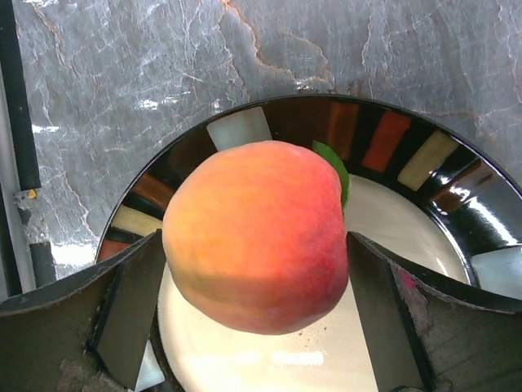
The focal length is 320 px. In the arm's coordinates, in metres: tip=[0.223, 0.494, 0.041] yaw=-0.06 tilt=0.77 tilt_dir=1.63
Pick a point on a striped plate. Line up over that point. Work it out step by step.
Striped plate: at (383, 135)
Where the gripper would land: (255, 241)
Offset right in the image: about 0.056 m
Offset up in the image: about 0.047 m
Image right, in the arm's axes = (cos(yaw), sin(yaw)) = (cos(-0.06), sin(-0.06)) = (0.998, -0.060)
Image up, in the arm's axes = (-sin(yaw), cos(yaw)) = (0.060, 0.998)
Move = offset right * image right + offset up * image up = 0.056 * (0.998, -0.060) + 0.047 * (0.060, 0.998) = (0.059, 0.044) m
Target = tip + move = (0.223, 0.494) + (0.059, 0.044) = (0.282, 0.538) m
Distance to move = sqrt(0.059^2 + 0.044^2) = 0.074 m
Lined up to begin with (within 0.02 m)? 0.074 >= 0.02, so no
